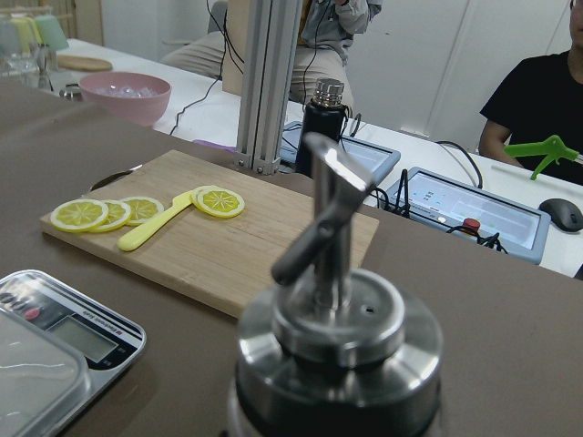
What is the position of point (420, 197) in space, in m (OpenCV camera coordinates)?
(0.257, -0.040, 0.847)

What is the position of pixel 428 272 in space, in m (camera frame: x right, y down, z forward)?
(0.163, 0.067, 0.506)

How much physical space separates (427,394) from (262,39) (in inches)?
18.81

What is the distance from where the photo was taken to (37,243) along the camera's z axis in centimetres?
44.1

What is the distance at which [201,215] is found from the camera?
0.503 metres

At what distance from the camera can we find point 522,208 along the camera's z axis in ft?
2.834

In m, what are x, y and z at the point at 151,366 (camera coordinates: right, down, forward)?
(-0.114, 0.121, 0.341)

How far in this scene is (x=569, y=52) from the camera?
1.289 metres

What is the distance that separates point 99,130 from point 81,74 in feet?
2.349

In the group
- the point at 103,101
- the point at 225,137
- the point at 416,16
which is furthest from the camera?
the point at 416,16

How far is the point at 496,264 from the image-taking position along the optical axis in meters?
0.544

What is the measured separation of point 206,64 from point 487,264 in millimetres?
1304

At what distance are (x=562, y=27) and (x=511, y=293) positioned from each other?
6.558 feet

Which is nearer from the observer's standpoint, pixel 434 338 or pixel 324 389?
pixel 324 389

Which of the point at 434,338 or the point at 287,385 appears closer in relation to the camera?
the point at 287,385

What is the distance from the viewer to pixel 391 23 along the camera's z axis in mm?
2217

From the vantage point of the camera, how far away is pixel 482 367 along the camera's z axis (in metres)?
0.395

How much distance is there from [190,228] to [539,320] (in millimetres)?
402

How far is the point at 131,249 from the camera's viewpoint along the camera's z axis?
1.402ft

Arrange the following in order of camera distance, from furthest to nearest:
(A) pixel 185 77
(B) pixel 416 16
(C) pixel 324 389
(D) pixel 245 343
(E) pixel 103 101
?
1. (B) pixel 416 16
2. (A) pixel 185 77
3. (E) pixel 103 101
4. (D) pixel 245 343
5. (C) pixel 324 389

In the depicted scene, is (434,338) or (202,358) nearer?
(434,338)

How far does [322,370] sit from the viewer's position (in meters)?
0.203

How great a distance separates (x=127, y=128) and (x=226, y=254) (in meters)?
0.390
